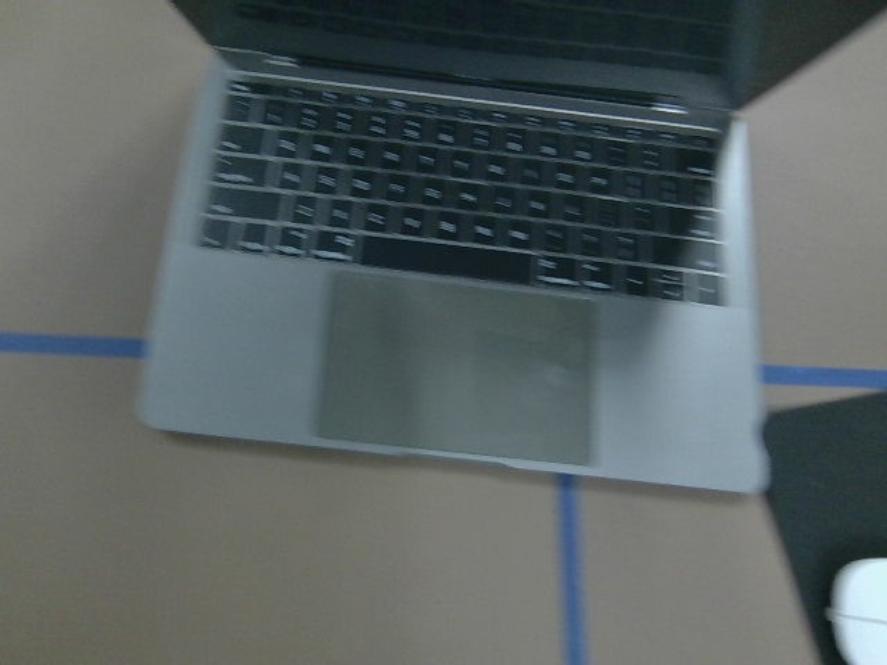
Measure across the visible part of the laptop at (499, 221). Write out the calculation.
True size ≈ 31.2 cm
Endpoints: (175, 194), (751, 242)
Apparent size = √((751 - 175)² + (242 - 194)²) = 578 px
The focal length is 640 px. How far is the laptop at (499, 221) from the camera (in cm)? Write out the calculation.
Distance = focal length × true size / apparent size = 640 × 31.2 / 578 = 34.5 cm
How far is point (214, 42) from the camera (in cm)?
36.0
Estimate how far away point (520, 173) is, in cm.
35.1
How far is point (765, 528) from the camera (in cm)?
31.4
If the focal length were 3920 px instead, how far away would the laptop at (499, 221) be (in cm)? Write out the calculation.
Distance = focal length × true size / apparent size = 3920 × 31.2 / 578 = 211.6 cm
